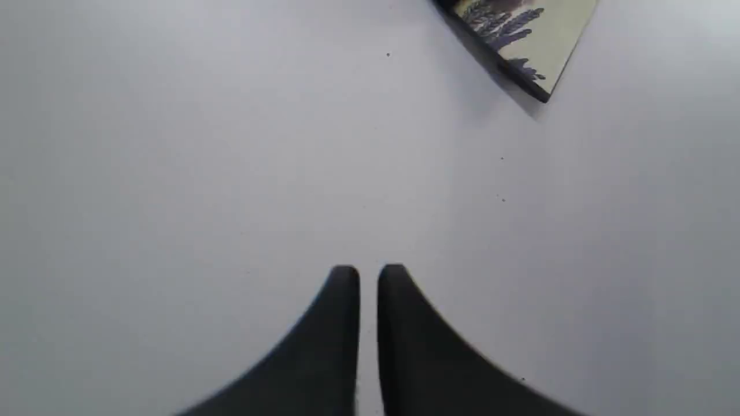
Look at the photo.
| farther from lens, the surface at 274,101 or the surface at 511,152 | The surface at 511,152. |
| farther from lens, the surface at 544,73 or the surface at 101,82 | The surface at 544,73. |
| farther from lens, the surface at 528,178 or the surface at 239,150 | The surface at 528,178. |
